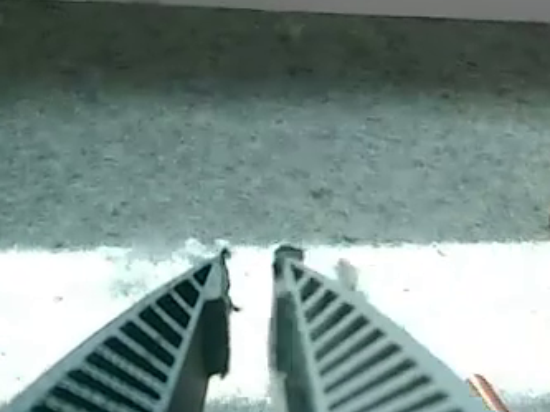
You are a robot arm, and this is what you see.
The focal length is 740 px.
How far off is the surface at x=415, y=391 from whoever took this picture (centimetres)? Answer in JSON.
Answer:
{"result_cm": 8.5}
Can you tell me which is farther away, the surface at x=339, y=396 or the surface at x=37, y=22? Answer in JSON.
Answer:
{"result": "surface at x=37, y=22"}
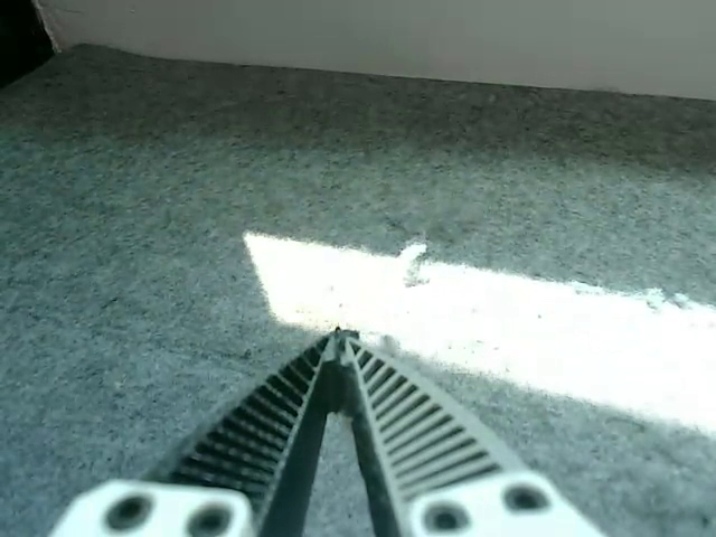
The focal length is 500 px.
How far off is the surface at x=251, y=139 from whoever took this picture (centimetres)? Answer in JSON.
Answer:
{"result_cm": 37.4}
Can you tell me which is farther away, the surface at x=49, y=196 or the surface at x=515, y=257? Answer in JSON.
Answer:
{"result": "surface at x=49, y=196"}
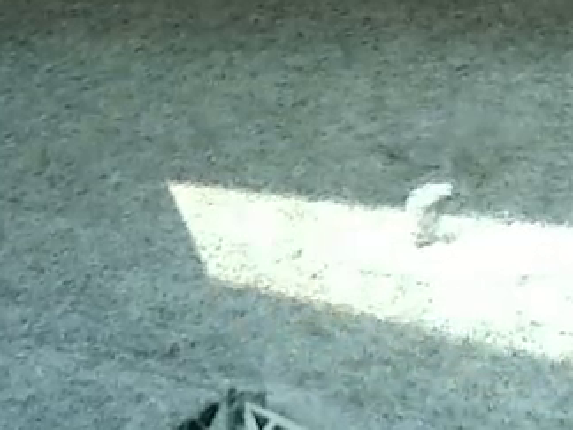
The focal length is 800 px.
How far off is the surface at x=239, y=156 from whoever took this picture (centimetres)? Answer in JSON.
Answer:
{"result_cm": 31.6}
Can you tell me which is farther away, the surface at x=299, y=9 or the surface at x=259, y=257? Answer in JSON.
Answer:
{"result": "surface at x=299, y=9"}
